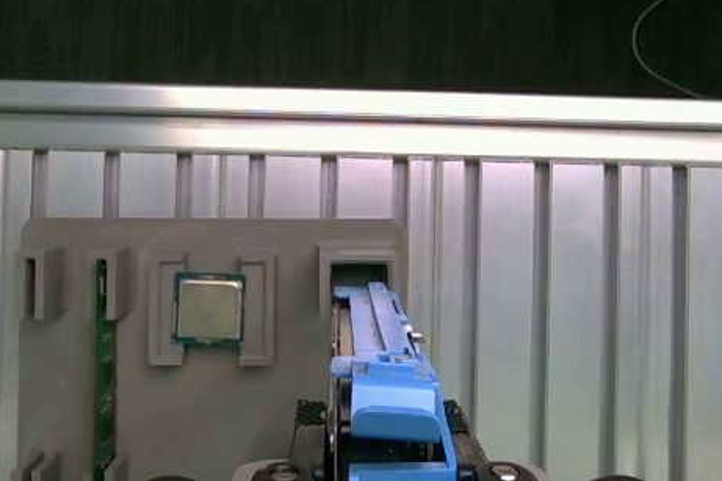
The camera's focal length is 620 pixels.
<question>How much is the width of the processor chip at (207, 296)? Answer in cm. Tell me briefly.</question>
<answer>The processor chip at (207, 296) measures 3 centimetres across.</answer>
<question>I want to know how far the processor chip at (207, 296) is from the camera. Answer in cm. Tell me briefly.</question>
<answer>The estimated depth of the processor chip at (207, 296) from the camera is 32 centimetres.</answer>
